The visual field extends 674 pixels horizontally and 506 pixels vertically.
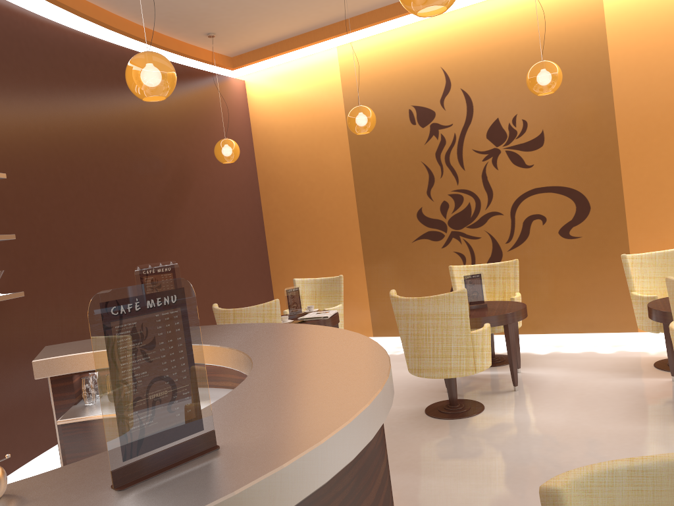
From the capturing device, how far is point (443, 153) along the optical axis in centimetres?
692

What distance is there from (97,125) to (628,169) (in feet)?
17.7

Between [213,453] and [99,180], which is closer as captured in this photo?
[213,453]

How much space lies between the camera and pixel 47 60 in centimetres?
525

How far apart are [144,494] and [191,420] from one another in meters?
0.21

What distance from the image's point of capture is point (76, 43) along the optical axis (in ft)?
18.5

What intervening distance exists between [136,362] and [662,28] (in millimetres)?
6217

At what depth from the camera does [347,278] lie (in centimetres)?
774

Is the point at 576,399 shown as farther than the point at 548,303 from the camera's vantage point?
No

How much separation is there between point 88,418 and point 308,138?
5.55 metres

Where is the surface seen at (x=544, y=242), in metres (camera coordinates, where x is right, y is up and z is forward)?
(2.29, 0.12, 6.46)

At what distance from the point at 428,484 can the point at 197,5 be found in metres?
5.02

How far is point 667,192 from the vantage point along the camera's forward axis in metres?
5.83

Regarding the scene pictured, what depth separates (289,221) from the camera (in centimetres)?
811

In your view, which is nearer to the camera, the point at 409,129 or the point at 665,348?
the point at 665,348

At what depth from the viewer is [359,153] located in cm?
747

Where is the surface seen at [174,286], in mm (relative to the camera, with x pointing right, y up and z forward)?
(-375, -78, 1351)

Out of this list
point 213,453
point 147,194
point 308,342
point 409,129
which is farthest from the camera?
point 409,129

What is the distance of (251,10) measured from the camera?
6249mm

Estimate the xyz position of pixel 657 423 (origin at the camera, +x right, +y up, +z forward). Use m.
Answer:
(2.16, -1.15, 3.93)

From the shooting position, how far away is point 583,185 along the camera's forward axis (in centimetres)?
620

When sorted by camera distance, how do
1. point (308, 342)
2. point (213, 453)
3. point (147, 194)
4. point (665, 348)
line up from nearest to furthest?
point (213, 453) → point (308, 342) → point (665, 348) → point (147, 194)

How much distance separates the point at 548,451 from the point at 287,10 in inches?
201
